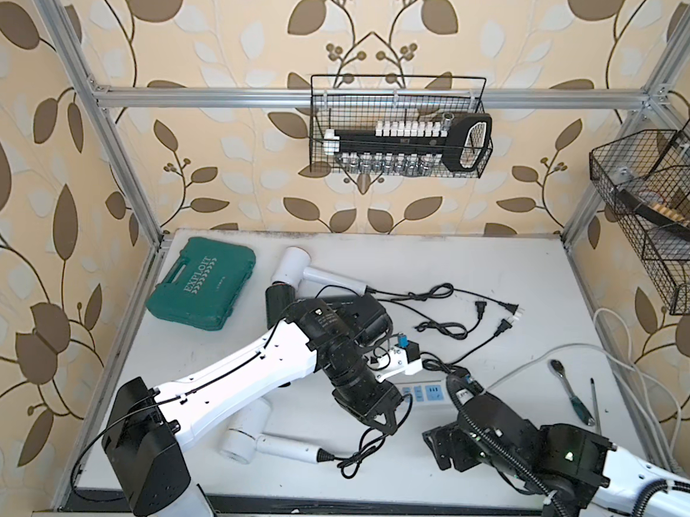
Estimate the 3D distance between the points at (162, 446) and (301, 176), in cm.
82.4
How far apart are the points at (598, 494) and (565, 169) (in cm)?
83.9
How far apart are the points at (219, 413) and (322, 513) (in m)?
0.462
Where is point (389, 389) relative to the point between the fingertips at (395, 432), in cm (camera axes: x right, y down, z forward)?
-1.8, -8.6, -6.9
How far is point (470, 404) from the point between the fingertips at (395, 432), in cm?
14.4
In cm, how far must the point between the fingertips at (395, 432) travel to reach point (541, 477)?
22.3
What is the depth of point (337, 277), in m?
1.109
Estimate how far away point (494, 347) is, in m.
1.012
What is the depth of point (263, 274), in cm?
115.1
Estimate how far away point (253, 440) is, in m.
0.819
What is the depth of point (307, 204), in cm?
118.6
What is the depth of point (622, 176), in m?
0.876
